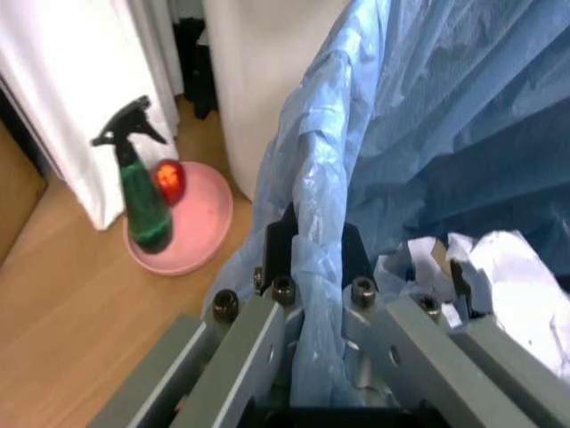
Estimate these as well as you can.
Between the pink saucer at (x=191, y=235) and the spot at (x=565, y=89), the lens is nearest to the spot at (x=565, y=89).
Going straight from the pink saucer at (x=191, y=235) to the spot at (x=41, y=160) covers 14.0 inches.
The spray bottle at (x=143, y=192) sits 19.3 inches from the camera.
The distance between the lens and the spot at (x=41, y=160) is 24.1 inches.
How much farther the spot at (x=61, y=333) is than the spot at (x=364, y=18) from the camera: 13.9 inches.
Of the spot at (x=129, y=132) and the spot at (x=450, y=206), the lower depth value goes to the spot at (x=450, y=206).
